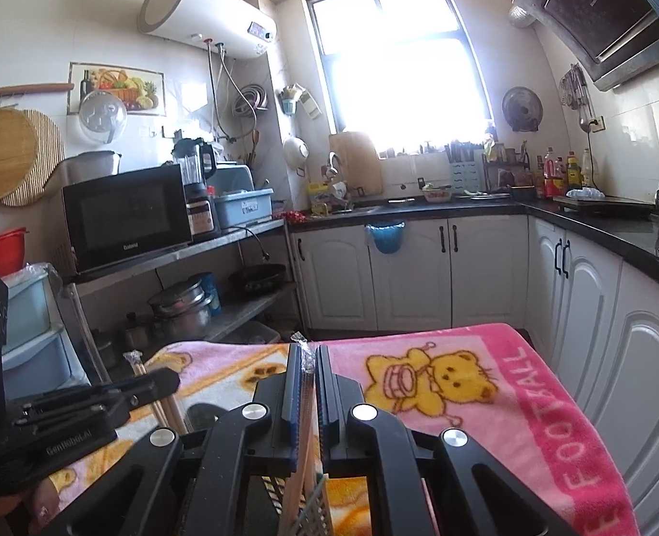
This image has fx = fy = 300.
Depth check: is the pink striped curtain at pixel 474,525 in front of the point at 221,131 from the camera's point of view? No pink striped curtain in view, so I can't say.
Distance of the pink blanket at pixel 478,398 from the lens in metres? 0.35 metres
